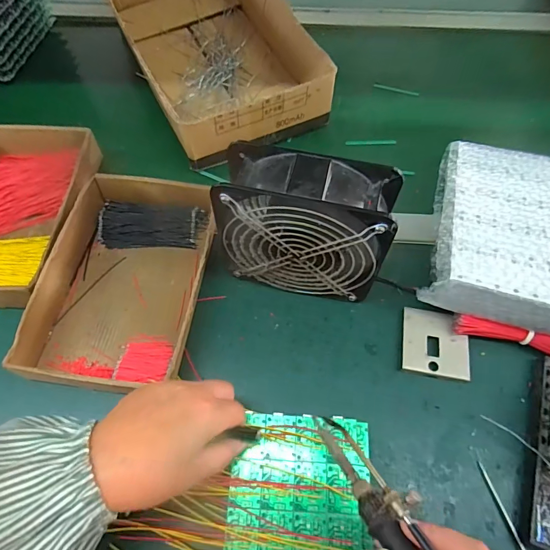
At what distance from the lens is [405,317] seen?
1.300 feet

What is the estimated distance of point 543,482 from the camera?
1.089ft

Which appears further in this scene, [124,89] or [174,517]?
[124,89]

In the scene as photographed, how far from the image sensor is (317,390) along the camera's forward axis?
1.228 feet

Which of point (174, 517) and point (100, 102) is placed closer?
point (174, 517)

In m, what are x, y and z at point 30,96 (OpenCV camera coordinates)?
(-0.441, -0.322, 0.706)

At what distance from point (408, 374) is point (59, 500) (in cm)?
29.5

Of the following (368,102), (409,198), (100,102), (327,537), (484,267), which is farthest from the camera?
(100,102)

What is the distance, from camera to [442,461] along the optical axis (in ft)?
1.13

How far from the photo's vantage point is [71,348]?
0.39m

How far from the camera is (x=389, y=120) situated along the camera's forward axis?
0.58 metres

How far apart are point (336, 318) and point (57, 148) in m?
0.42

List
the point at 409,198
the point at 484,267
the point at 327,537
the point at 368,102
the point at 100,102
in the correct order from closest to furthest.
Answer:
the point at 327,537 < the point at 484,267 < the point at 409,198 < the point at 368,102 < the point at 100,102

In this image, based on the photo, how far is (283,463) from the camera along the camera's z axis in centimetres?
31.8

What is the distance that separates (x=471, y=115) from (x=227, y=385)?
0.54m

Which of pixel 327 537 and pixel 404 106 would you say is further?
pixel 404 106

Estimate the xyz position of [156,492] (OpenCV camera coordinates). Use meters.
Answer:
(-0.072, 0.132, 0.238)

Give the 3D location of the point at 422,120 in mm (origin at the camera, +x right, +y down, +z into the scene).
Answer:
(218, -229, 581)

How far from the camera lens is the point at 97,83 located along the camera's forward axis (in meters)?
0.77

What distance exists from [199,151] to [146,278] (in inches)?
6.79

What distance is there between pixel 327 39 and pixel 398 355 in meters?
0.56

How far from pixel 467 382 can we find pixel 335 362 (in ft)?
0.41

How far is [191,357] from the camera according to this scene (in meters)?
0.38
